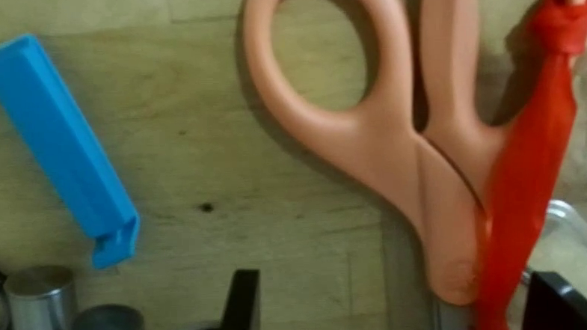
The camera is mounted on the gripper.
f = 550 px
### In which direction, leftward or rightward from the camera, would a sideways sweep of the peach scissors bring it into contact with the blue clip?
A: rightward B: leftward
B

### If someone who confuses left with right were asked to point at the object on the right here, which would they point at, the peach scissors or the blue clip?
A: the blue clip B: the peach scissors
A

